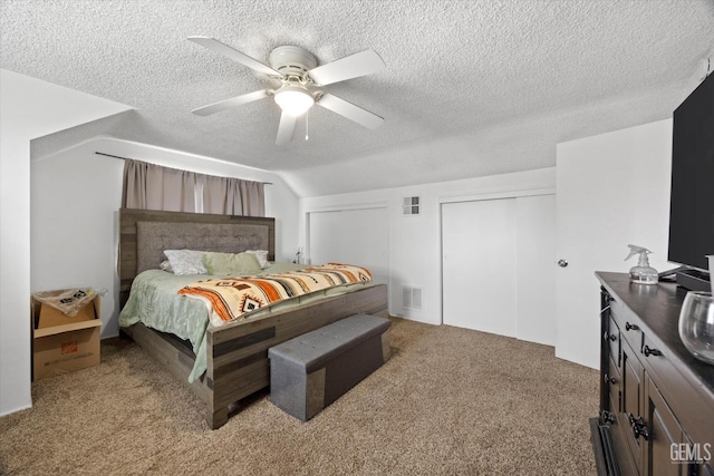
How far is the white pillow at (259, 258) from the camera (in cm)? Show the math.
Opposite edges: (244, 252), (268, 252)
Real size ≈ 35.9 cm
Apparent size = 268 - 244 = 24 px
Focal length ≈ 280 px
Distance from the camera = focal length · real size / apparent size = 280 · 35.9 / 24 = 418.8 cm
